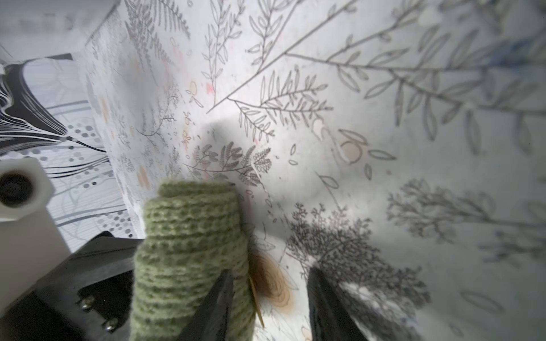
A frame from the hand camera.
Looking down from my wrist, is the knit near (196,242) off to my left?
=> Yes
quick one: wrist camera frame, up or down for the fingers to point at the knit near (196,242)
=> Up
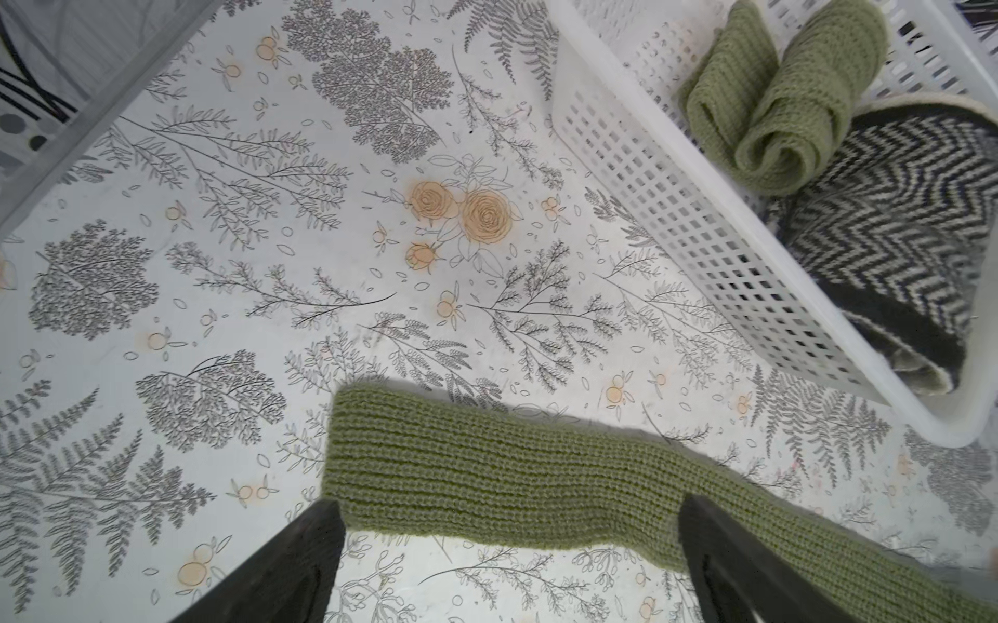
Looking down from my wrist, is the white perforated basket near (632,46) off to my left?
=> No
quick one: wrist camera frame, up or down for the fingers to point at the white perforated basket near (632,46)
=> Up
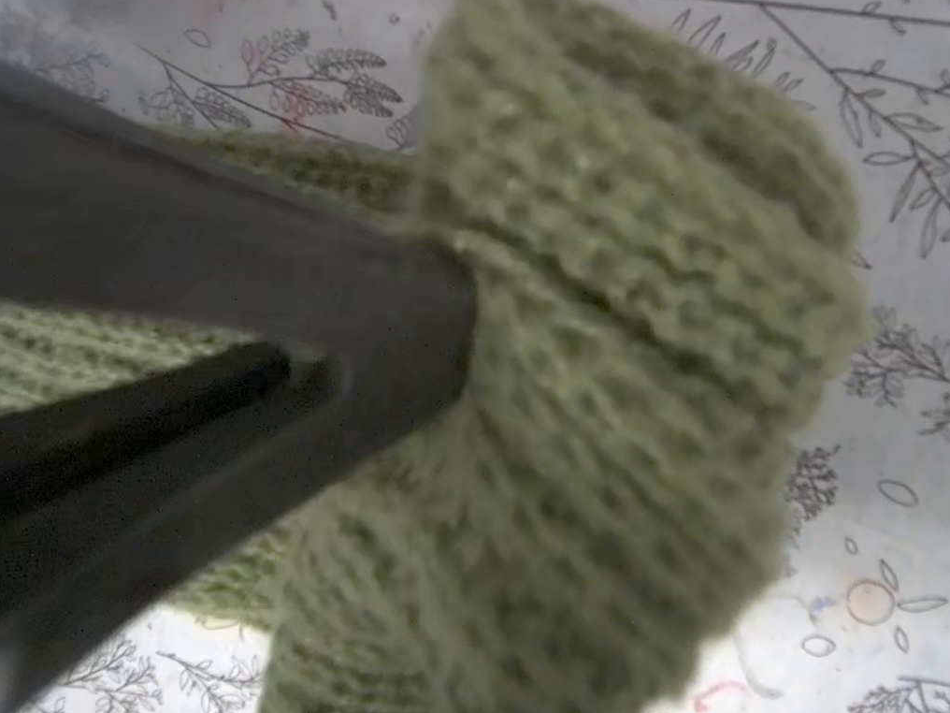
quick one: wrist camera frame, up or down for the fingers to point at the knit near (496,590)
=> Up
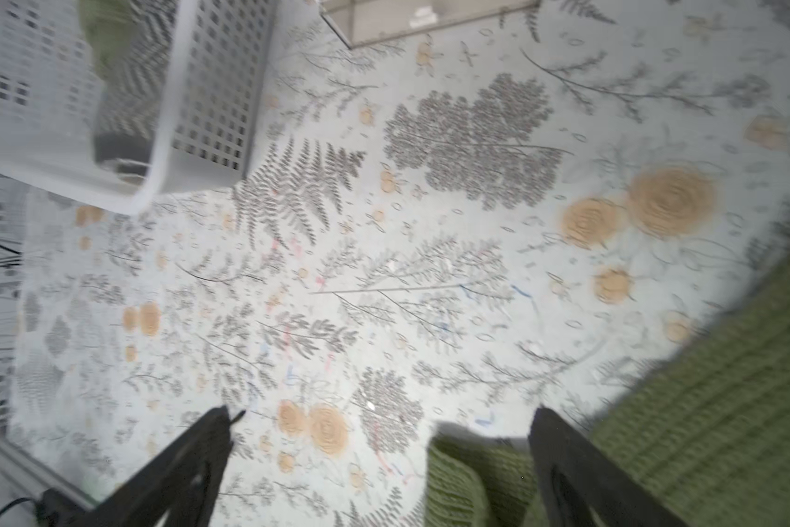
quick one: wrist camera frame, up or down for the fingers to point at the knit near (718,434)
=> Down
